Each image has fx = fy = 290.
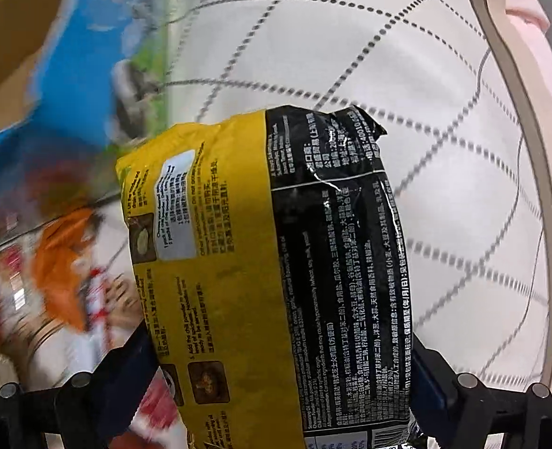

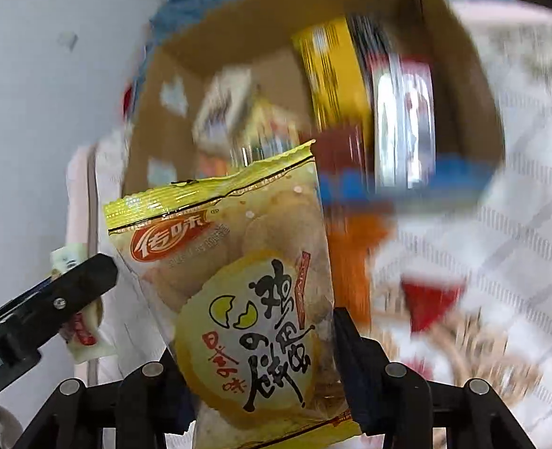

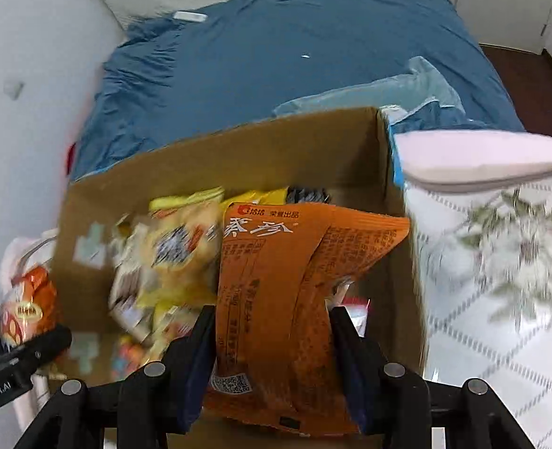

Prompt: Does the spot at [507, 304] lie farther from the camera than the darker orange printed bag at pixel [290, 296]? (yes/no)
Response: Yes.

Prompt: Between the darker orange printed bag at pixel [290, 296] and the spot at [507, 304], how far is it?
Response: Approximately 7.1 inches.

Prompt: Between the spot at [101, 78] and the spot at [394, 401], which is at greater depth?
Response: The spot at [101, 78].

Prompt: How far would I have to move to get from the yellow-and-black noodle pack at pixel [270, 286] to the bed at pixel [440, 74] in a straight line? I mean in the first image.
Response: Approximately 6.8 inches.

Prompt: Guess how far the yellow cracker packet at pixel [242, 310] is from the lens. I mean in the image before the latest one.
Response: Approximately 3.1 inches.

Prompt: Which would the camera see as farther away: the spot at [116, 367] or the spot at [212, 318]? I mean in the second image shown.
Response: The spot at [116, 367].

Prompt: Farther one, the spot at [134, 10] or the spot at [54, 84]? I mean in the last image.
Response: The spot at [134, 10].

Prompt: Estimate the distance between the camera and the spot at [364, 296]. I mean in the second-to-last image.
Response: Approximately 10.1 inches.

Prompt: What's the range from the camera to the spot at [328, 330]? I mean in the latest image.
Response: Approximately 3.8 inches.

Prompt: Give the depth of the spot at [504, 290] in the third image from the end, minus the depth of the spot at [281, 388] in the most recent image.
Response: 1.5 inches.

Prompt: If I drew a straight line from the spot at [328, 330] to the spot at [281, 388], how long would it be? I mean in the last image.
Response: Approximately 1.1 inches.

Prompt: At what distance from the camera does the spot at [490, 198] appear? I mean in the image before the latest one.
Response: Approximately 8.2 inches.

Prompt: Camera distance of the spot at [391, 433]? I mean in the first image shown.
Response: Approximately 3.0 inches.

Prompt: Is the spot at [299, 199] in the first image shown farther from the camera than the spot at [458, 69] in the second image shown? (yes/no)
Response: No.

